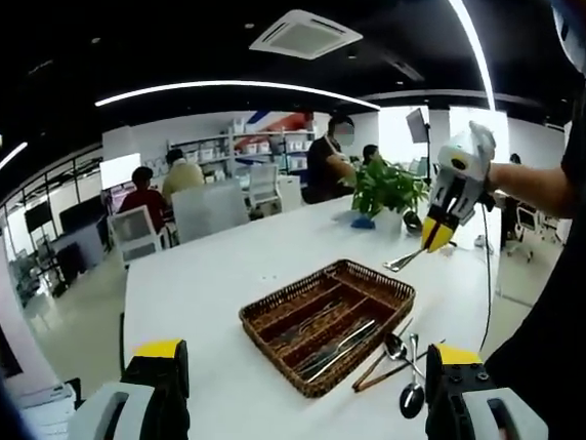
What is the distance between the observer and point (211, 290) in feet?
1.952

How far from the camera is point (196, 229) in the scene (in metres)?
1.196

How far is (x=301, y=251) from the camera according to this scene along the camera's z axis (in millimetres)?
798

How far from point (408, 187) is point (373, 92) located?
525.3cm

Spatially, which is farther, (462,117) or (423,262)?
(462,117)

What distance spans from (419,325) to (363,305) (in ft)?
0.474

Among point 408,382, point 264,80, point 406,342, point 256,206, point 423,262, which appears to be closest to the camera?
point 408,382

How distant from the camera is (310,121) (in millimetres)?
5963

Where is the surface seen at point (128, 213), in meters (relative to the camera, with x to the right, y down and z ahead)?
(-1.493, -0.093, 1.544)

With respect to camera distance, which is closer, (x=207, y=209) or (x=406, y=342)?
(x=406, y=342)

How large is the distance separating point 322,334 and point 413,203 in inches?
25.82

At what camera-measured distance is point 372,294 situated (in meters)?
0.507

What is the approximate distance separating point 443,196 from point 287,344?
1.279 feet

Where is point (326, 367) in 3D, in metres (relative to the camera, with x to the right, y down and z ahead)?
(0.056, 0.264, 0.321)

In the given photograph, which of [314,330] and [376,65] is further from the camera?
[376,65]

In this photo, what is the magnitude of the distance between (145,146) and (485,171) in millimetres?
5582

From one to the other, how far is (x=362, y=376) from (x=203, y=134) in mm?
5600

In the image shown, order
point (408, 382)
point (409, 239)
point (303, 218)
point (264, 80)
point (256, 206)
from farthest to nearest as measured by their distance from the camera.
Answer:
point (264, 80), point (256, 206), point (303, 218), point (409, 239), point (408, 382)

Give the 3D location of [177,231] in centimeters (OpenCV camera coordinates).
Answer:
(-68.0, 5.3, 114.6)

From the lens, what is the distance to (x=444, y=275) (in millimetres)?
538

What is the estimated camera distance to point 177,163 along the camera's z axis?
6.621 feet

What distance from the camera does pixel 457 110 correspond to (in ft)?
10.891

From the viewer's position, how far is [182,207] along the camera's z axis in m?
1.167
